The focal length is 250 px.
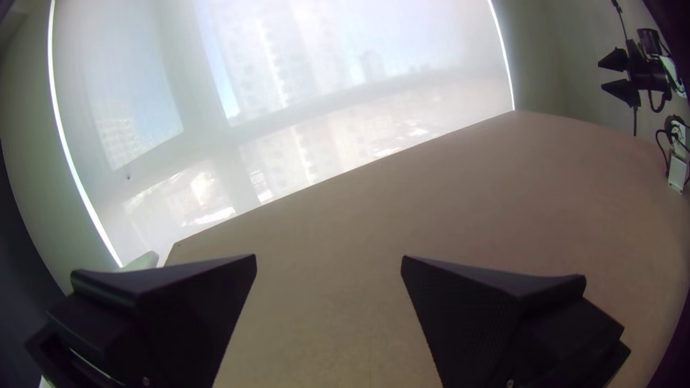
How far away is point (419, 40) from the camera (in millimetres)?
735

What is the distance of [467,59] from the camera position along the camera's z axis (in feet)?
2.653

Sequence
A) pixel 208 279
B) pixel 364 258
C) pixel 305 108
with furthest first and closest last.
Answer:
1. pixel 305 108
2. pixel 364 258
3. pixel 208 279

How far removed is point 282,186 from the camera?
2.591 ft

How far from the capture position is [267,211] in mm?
432

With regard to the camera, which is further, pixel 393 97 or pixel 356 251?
pixel 393 97

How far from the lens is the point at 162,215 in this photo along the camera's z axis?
27.06 inches

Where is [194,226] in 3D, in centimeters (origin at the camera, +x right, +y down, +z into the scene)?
(-44.1, 9.2, 73.4)

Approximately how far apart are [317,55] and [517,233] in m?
0.705

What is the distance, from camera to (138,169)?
61.3 cm

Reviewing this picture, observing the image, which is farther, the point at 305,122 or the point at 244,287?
the point at 305,122

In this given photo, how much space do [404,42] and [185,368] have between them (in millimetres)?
960

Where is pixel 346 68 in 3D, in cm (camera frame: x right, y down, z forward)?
(6.1, -41.5, 71.1)

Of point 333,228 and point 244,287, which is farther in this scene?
point 333,228

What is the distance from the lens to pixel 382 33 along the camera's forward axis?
694 millimetres

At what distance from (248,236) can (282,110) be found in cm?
46.4

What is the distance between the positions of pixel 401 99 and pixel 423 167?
0.492 meters

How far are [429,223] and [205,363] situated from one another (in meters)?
0.270

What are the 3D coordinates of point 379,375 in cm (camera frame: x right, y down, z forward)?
(3.7, 12.5, 14.1)

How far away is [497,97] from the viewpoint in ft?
3.008

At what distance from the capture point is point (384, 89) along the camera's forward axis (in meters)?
0.770

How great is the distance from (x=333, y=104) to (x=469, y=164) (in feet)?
1.620

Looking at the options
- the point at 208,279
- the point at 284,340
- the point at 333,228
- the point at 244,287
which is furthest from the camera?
the point at 333,228
